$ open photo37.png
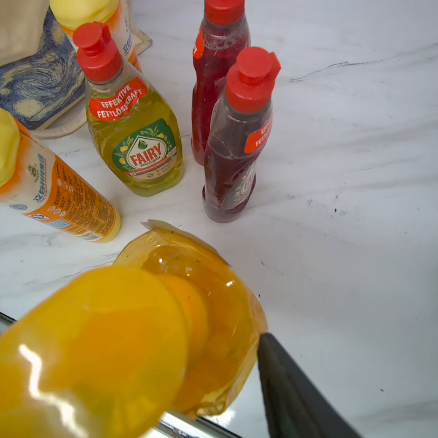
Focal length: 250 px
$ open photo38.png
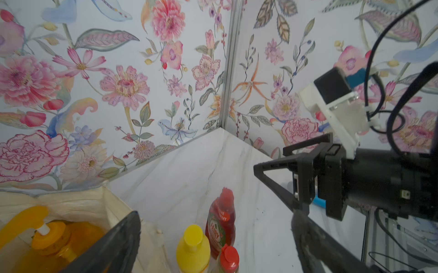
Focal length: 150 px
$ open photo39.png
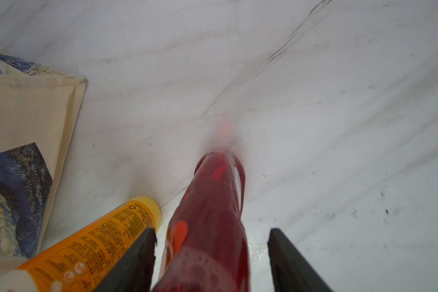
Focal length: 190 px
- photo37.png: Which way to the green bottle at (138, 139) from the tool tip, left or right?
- Left.
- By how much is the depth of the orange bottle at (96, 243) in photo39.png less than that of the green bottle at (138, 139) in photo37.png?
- 3.8 in.
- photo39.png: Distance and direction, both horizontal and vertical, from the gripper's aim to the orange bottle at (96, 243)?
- Left: 3.4 in, down: 1.9 in.
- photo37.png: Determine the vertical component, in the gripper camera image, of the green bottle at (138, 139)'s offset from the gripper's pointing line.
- Up: 1.5 in.
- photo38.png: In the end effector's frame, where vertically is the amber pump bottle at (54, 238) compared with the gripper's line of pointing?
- Down: 5.1 in.
